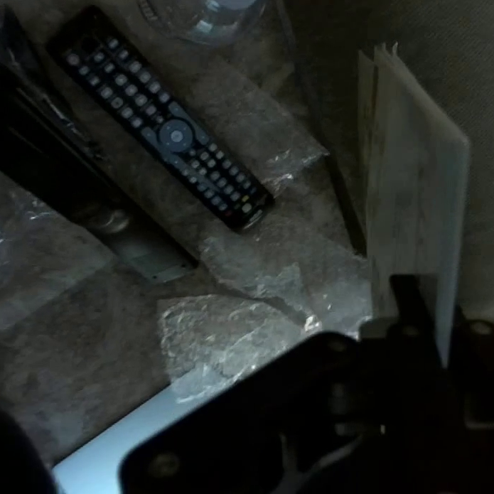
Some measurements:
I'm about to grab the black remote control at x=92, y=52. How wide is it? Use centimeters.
~4.3 centimeters
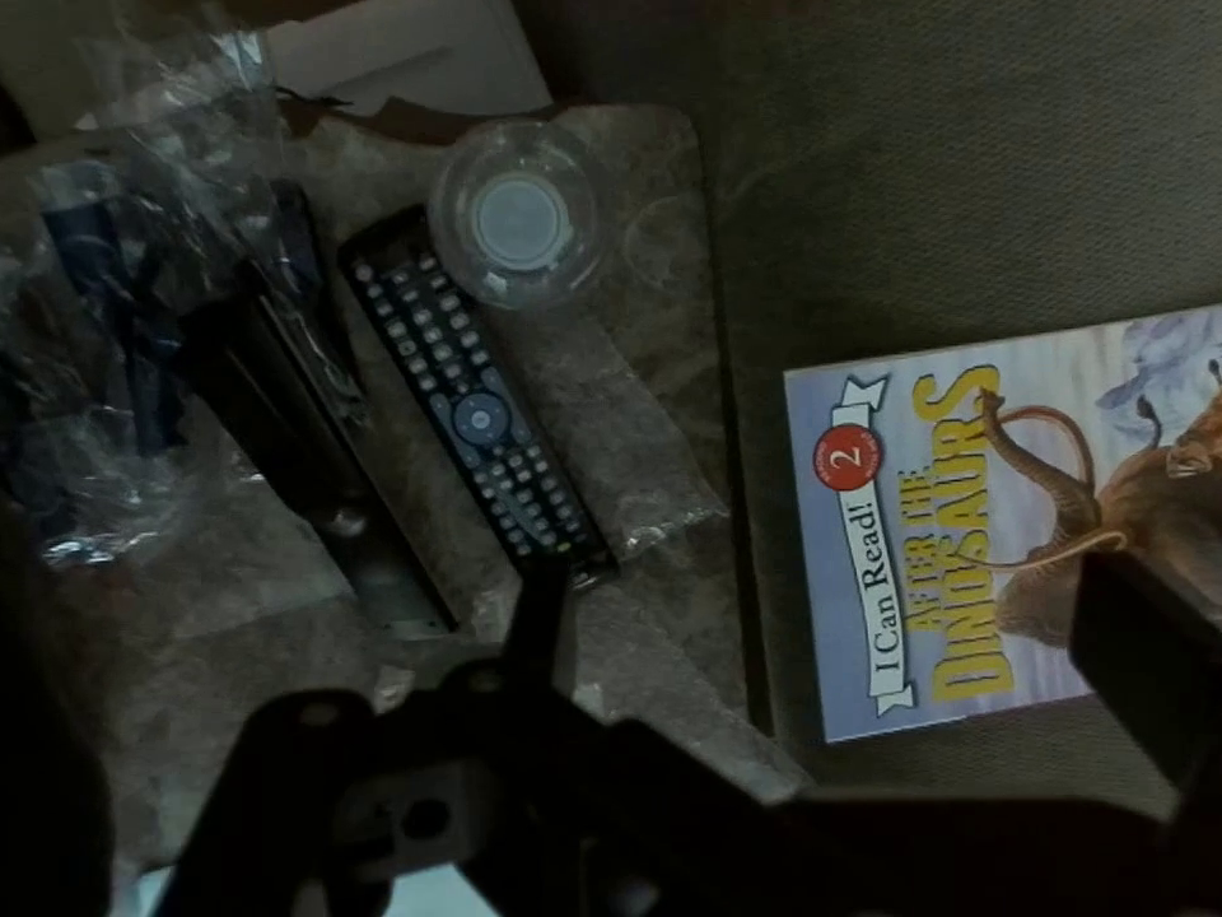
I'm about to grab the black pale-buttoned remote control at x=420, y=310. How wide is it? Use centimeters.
~4.4 centimeters
